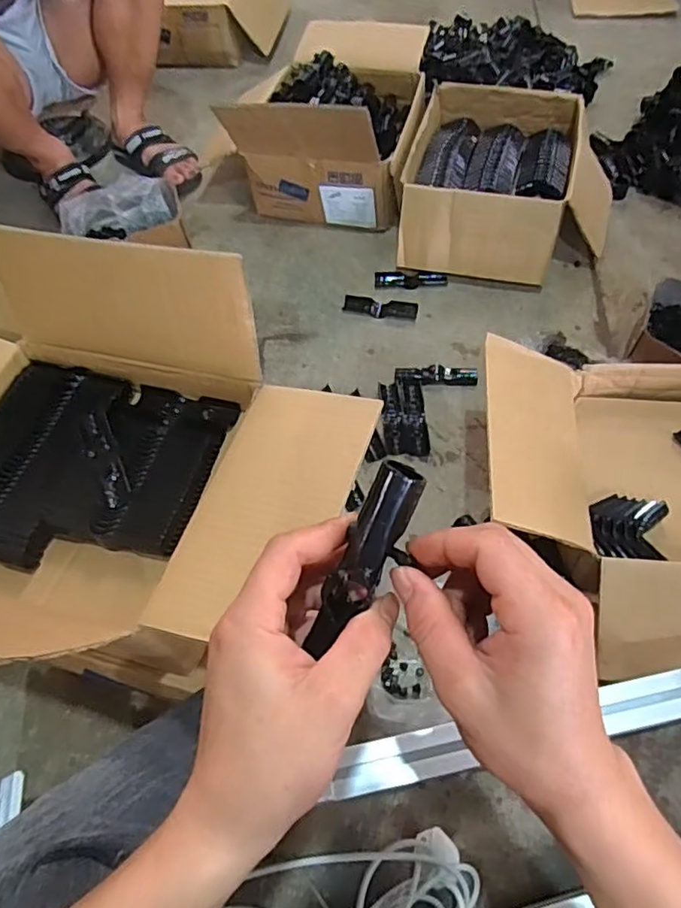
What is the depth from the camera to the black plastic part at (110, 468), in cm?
61.3
